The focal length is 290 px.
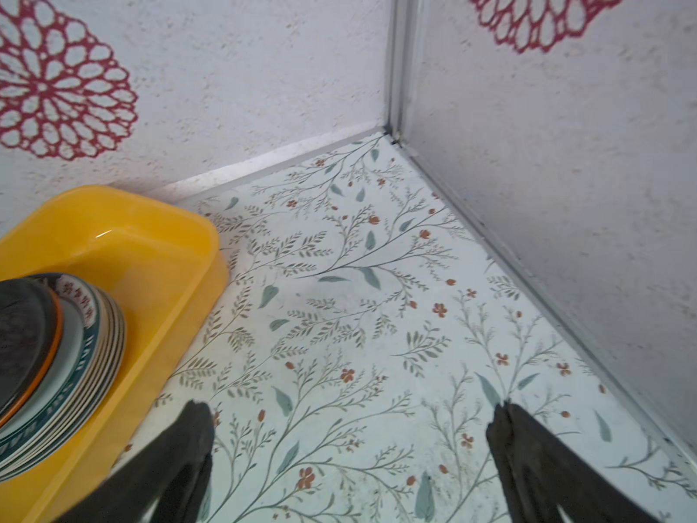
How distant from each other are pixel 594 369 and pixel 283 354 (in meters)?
0.332

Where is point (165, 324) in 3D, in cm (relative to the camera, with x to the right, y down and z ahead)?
(-16.7, 5.3, 27.4)

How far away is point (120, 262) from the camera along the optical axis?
395mm

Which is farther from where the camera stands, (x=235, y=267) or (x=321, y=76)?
(x=321, y=76)

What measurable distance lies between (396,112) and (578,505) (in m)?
0.564

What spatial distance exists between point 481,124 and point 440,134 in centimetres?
9.2

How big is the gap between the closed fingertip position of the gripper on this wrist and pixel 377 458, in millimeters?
217

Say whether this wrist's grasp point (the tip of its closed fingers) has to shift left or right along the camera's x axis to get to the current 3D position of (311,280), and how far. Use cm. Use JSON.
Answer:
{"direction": "left", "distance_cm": 4.8}

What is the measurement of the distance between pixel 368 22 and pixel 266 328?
17.20 inches

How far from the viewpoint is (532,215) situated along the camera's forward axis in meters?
0.378

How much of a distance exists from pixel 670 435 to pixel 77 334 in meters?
0.585

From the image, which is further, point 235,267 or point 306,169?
point 306,169

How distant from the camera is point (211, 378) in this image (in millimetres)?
319

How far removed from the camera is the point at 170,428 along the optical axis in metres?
0.082

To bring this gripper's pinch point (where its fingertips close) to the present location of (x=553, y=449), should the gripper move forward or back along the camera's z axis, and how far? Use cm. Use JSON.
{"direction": "back", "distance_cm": 2.4}

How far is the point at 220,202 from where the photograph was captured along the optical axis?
0.453 meters

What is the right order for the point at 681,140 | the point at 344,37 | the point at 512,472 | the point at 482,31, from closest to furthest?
the point at 512,472
the point at 681,140
the point at 482,31
the point at 344,37

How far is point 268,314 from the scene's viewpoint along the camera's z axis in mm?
353

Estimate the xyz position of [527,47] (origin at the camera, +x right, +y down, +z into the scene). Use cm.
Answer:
(19.3, -21.6, 30.2)

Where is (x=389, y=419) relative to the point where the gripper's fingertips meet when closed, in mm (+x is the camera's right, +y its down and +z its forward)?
(38, 97, 193)

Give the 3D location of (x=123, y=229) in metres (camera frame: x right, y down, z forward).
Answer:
(-0.308, -0.041, 0.411)

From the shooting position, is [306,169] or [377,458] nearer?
[377,458]

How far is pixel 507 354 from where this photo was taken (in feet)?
1.023

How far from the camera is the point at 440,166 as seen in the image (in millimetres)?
513

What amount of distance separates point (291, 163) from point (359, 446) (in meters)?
0.406

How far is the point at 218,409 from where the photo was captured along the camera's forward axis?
304 mm

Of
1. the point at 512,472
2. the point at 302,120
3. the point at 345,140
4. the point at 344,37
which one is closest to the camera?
the point at 512,472
